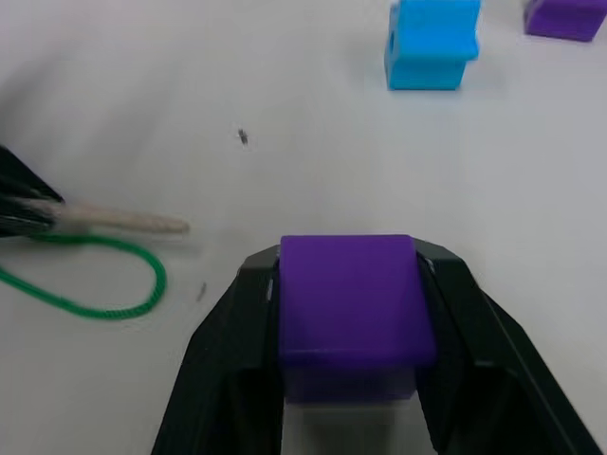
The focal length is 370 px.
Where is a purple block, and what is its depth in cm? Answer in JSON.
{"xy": [350, 301], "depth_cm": 7.2}
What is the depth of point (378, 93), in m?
0.172
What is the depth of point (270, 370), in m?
0.061
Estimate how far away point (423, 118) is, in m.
0.161
